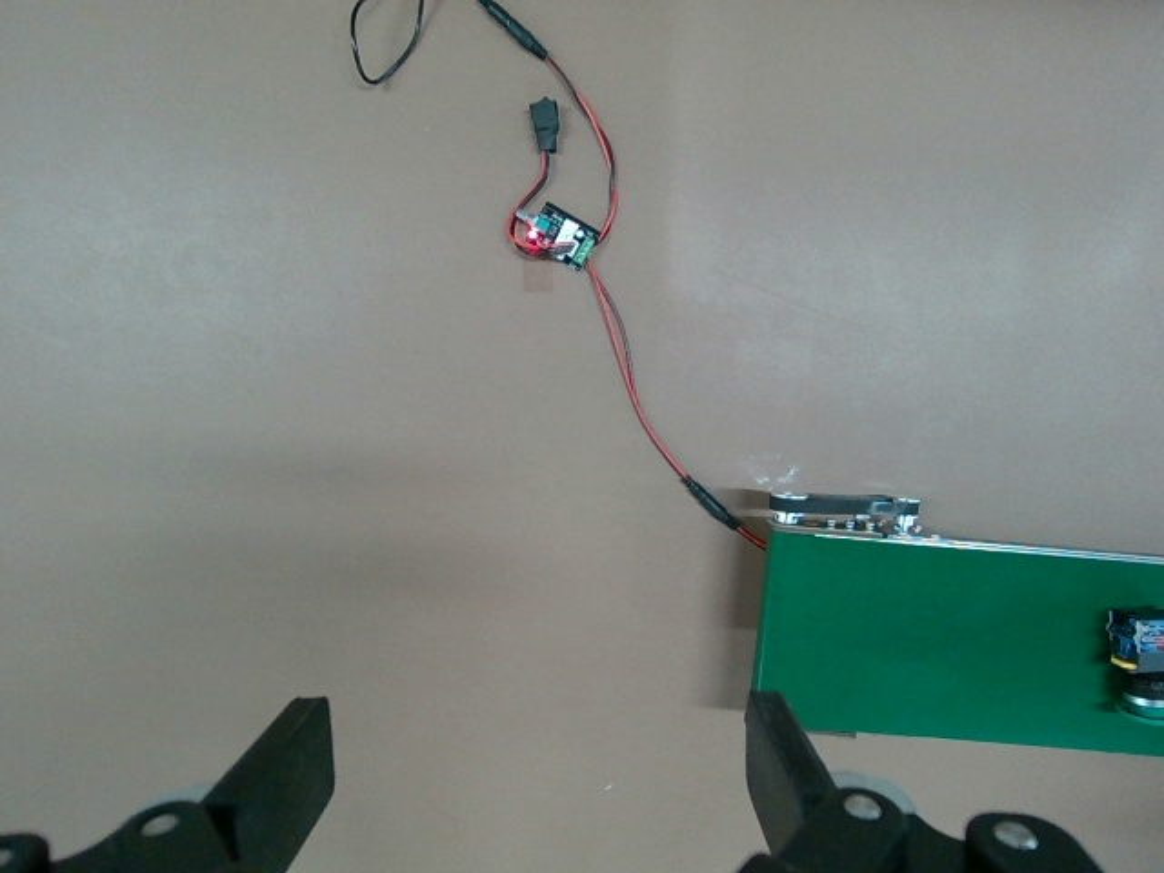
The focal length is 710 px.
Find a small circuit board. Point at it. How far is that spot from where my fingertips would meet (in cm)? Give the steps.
Where the fingertips would meet: at (543, 711), depth: about 16.4 cm
Small circuit board: at (568, 237), depth: about 54.9 cm
Forward = object depth - fingertip depth = 54.9 - 16.4 = 38.5 cm
Right of the fingertips: about -0.5 cm
Down from the fingertips: about -22.4 cm
Straight-line distance = sqrt(forward^2 + right^2 + down^2) = sqrt(38.5^2 + (-0.5)^2 + (-22.4)^2) = 44.5 cm
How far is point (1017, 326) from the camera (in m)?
0.562
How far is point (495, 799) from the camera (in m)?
0.607
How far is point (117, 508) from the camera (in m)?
0.580
